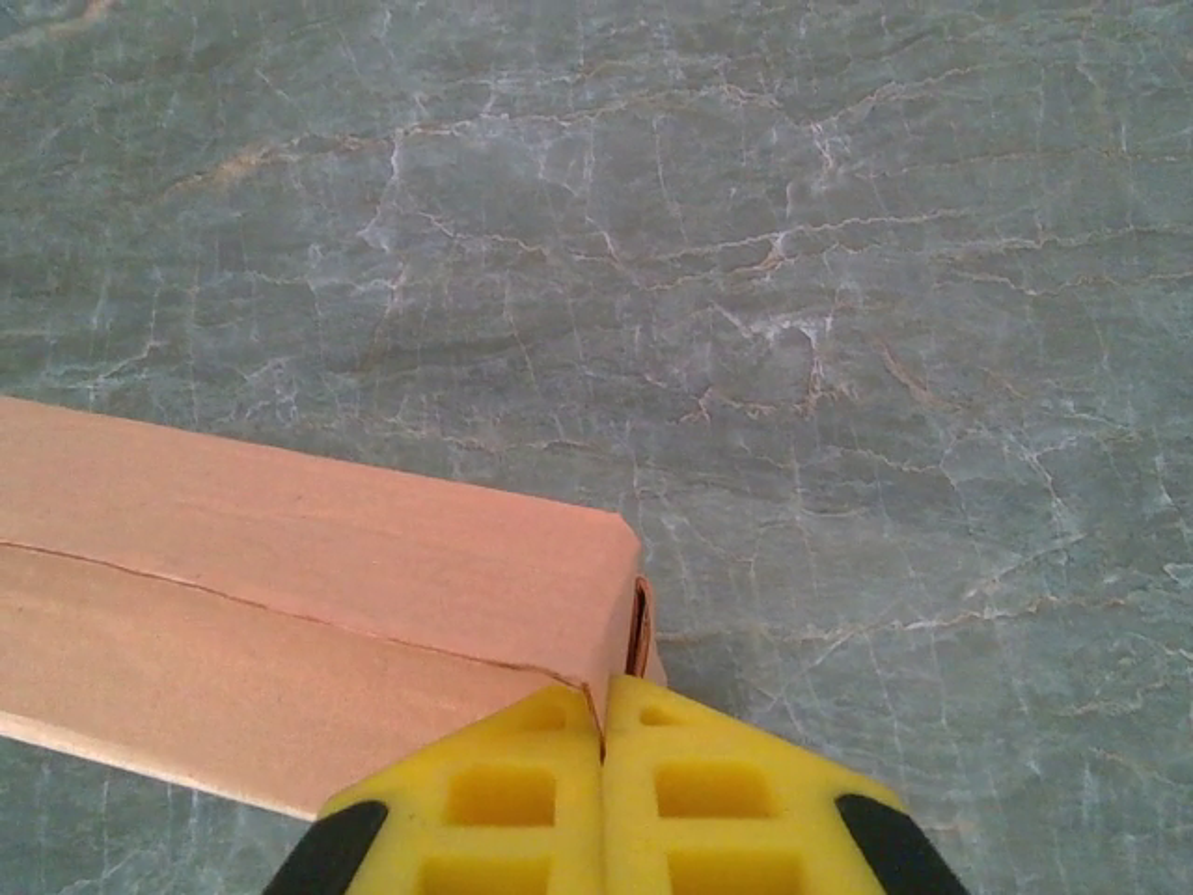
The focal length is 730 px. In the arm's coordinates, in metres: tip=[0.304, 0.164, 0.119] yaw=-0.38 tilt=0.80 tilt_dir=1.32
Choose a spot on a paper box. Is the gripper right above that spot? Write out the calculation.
Paper box: at (250, 623)
Going straight down, the gripper lands at: (659, 704)
Gap right in the picture ≈ -0.046 m
Gap up in the picture ≈ 0.011 m
Picture right, in the arm's axes = (cos(yaw), sin(yaw)) = (cos(-0.38), sin(-0.38)) = (0.929, -0.371)
Picture up, in the arm's axes = (-sin(yaw), cos(yaw)) = (0.371, 0.929)
Move = gap right · picture right + gap up · picture up = -0.046 · (0.929, -0.371) + 0.011 · (0.371, 0.929) = (-0.039, 0.027) m
Goal = tip + move = (0.304, 0.164) + (-0.039, 0.027) = (0.265, 0.191) m
Length of the move = √((-0.039)² + 0.027²) = 0.047 m
Lined up (within 0.02 m)? 0.047 ≥ 0.02, so no
